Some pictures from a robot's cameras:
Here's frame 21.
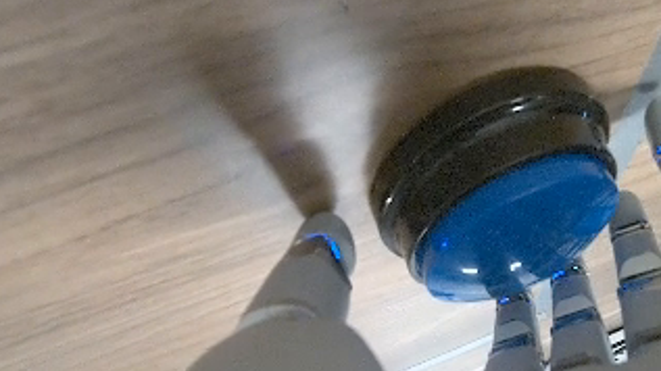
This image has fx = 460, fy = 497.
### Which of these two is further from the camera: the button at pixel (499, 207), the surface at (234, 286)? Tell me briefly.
The surface at (234, 286) is deeper.

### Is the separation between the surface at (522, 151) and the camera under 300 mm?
yes

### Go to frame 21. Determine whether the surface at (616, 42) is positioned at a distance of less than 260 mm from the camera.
yes

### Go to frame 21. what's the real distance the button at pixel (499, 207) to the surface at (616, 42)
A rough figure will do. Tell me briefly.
roughly 61 mm

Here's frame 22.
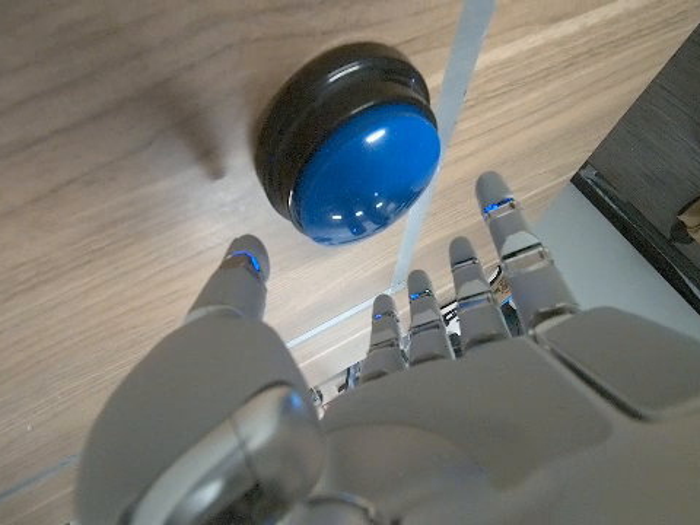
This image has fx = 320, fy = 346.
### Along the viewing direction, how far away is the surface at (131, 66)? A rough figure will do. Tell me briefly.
About 99 mm from the camera.

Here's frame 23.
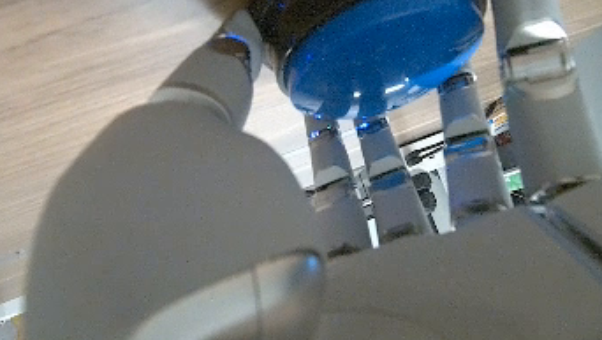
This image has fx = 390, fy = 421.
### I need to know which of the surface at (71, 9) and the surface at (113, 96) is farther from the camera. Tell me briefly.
The surface at (113, 96) is more distant.

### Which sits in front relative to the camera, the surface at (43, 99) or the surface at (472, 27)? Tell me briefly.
The surface at (472, 27), by the look of it.

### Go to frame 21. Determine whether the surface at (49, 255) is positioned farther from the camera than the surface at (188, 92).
yes

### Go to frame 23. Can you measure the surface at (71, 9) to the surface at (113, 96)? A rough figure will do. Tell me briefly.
About 56 mm apart.

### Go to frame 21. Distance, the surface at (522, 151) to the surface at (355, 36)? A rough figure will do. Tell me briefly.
The distance is about 52 mm.

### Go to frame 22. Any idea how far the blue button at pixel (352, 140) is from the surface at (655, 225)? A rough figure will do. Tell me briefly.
~1972 mm

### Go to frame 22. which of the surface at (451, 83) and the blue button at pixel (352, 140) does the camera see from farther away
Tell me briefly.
The surface at (451, 83), by depth.

